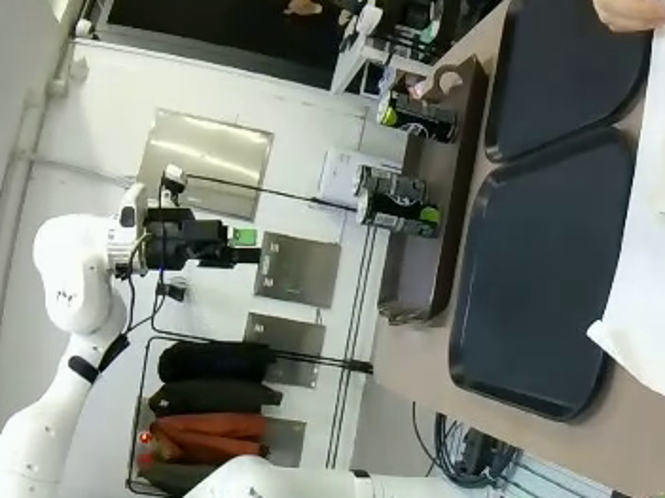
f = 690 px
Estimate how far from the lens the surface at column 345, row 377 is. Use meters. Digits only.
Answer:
4.285
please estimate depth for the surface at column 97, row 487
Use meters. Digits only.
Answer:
4.074
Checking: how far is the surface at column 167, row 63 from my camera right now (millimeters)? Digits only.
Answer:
4451
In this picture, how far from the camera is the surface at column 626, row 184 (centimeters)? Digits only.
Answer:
54.1
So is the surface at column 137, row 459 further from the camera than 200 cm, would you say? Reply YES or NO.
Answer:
YES
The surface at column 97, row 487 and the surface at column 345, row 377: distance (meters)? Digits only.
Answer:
1.776
